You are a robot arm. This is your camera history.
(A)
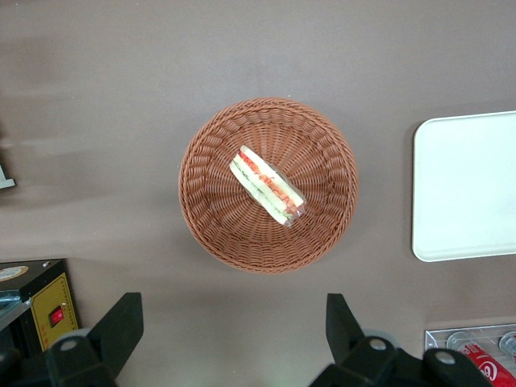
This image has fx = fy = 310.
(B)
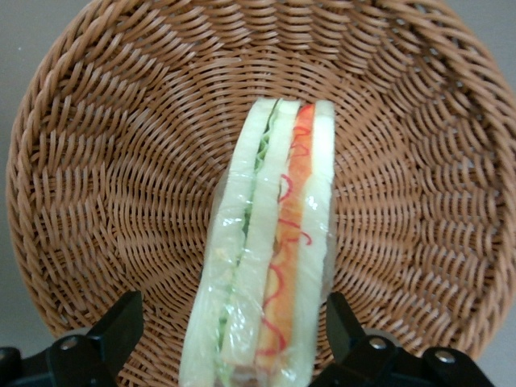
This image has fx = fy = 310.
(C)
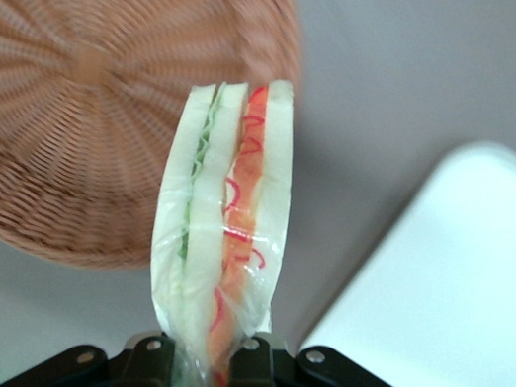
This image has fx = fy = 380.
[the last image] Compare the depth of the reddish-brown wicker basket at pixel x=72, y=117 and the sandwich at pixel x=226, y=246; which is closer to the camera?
the sandwich
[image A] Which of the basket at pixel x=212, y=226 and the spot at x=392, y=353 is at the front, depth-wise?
the spot at x=392, y=353
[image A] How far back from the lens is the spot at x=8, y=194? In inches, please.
approx. 22.2 inches
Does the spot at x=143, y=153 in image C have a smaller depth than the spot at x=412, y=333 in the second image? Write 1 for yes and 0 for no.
0
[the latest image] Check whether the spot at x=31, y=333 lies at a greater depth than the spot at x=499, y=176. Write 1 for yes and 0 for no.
1
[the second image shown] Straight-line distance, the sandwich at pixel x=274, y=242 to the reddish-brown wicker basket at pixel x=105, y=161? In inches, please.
approx. 5.9 inches
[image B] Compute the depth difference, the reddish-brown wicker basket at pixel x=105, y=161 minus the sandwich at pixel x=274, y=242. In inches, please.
approx. 3.3 inches
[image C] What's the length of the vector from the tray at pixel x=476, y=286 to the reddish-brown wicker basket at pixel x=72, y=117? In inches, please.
approx. 14.3 inches
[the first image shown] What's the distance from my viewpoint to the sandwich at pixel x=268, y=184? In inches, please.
approx. 18.5 inches
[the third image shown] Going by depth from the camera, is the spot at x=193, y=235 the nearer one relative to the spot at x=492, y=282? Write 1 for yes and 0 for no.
1
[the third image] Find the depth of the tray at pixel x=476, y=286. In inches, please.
approx. 13.2 inches
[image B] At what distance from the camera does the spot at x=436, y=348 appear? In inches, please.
approx. 4.0 inches
